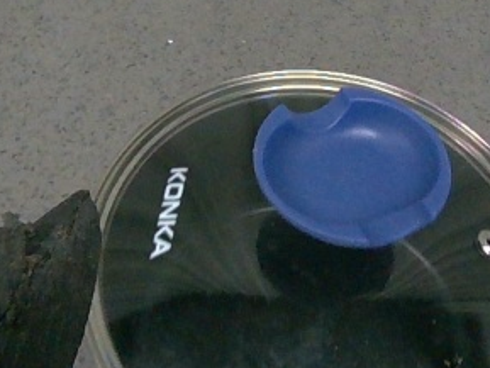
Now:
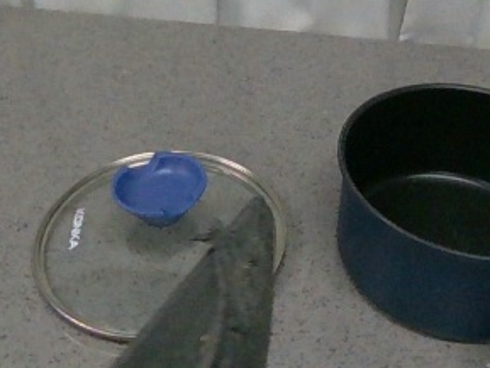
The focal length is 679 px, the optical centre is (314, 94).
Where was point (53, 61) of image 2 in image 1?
out of view
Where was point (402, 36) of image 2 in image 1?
out of view
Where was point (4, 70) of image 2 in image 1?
out of view
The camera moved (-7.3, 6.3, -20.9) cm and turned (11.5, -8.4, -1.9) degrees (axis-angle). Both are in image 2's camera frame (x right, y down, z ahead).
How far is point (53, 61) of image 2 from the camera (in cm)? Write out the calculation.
In image 1: out of view, so can't triangulate
Estimated depth ≈ 65.8 cm
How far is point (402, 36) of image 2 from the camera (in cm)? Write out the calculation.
In image 1: out of view, so can't triangulate
Estimated depth ≈ 73.0 cm
